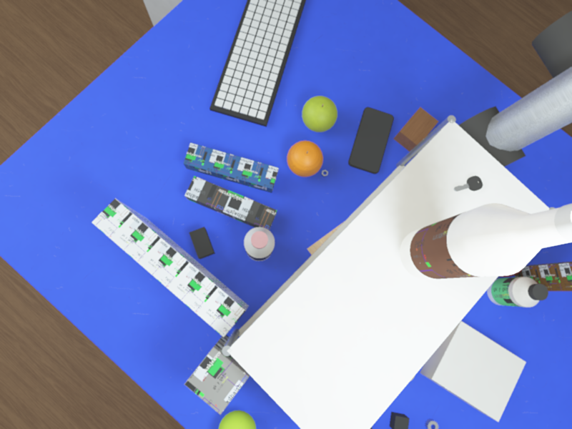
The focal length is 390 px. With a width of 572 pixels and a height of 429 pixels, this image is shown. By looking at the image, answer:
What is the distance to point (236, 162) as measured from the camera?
31.89 inches

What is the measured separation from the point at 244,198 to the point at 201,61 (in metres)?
0.344

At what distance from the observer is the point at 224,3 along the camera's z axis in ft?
3.015

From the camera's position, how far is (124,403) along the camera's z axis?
5.142 ft

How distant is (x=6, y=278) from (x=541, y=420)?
73.88 inches

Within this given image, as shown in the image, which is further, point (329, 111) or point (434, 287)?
point (329, 111)

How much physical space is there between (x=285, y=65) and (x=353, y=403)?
70.2cm

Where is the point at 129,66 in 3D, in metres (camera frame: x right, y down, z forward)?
(-0.350, -0.329, 0.873)

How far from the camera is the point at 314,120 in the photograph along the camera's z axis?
0.816 metres

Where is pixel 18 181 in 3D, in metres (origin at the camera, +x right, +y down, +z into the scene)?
(-0.552, -0.069, 0.809)

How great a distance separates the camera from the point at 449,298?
22.85 inches

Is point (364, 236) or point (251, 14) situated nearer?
point (364, 236)

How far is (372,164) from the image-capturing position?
0.860 metres

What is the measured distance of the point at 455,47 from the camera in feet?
3.081

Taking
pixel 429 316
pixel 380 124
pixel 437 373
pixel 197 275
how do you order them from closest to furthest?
pixel 429 316, pixel 197 275, pixel 437 373, pixel 380 124

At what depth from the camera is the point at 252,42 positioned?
34.95 inches

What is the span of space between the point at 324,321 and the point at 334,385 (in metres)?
0.087
